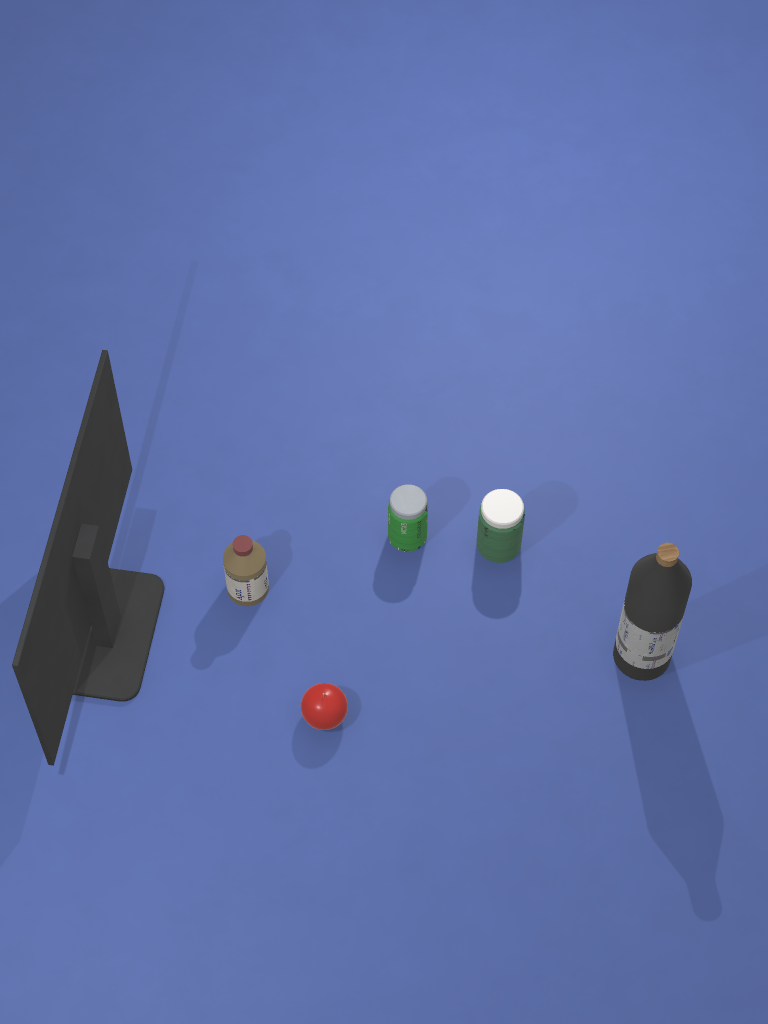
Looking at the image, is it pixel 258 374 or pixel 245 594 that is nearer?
pixel 245 594

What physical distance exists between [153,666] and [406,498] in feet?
1.518

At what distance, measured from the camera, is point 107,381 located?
2729 millimetres

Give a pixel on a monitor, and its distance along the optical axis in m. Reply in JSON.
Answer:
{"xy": [76, 588], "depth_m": 2.706}

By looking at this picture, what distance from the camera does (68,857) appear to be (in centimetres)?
271.3

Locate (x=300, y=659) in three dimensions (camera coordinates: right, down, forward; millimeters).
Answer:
(-127, 225, 2880)

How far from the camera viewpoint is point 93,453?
2702 mm

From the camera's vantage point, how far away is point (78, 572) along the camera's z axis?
2687 millimetres

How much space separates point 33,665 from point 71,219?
3.573ft

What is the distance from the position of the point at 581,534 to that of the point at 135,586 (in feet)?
2.316

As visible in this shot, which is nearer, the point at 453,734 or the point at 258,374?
the point at 453,734

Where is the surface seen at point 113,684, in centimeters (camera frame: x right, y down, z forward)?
(-40.7, 26.0, 284.6)

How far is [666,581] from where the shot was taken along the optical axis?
8.669 feet

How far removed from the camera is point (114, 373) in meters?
3.159

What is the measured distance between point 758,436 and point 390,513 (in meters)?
0.644

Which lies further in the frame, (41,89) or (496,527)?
(41,89)

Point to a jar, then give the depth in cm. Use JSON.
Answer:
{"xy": [407, 518], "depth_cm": 289.2}

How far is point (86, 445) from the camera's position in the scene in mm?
2654

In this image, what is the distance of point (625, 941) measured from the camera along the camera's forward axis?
264.9 centimetres
